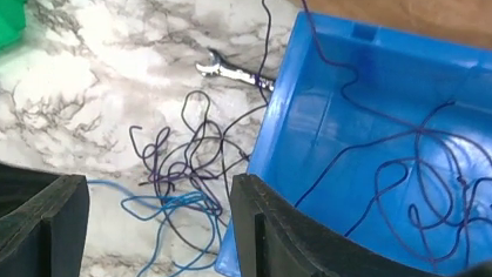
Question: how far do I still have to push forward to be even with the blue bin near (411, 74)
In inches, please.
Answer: 4.1 in

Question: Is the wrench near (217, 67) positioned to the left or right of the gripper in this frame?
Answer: Right

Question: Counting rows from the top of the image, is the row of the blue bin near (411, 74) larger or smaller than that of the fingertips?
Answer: Smaller

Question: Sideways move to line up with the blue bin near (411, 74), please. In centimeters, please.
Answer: Right: 13.8 cm

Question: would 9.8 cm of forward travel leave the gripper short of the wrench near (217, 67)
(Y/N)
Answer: Y

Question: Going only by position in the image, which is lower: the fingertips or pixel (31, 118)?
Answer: The fingertips

